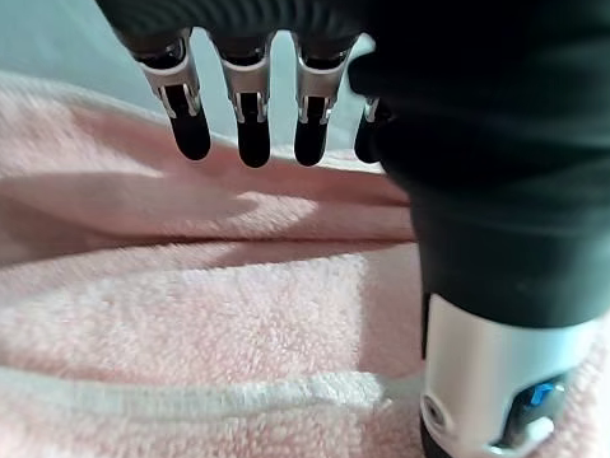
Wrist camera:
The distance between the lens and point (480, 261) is 6 centimeters.
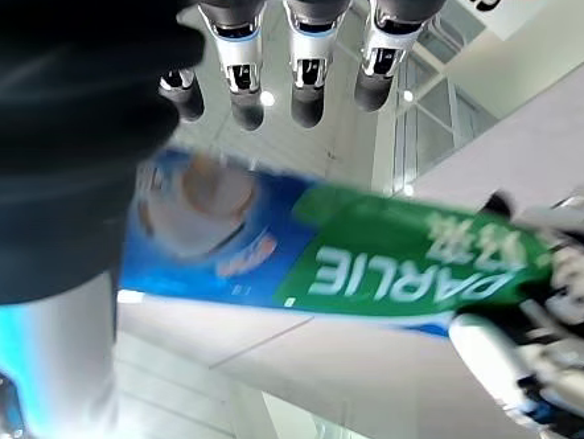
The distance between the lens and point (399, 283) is 15 centimeters.
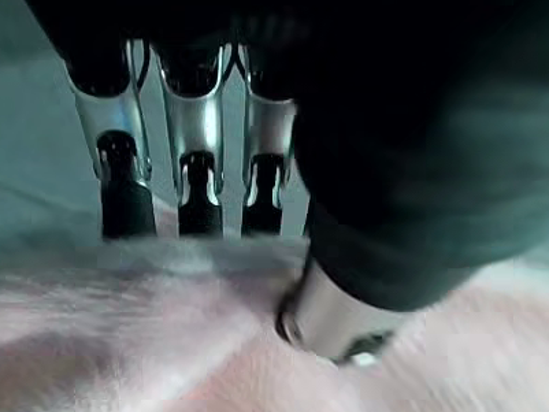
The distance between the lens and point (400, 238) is 7 centimeters.
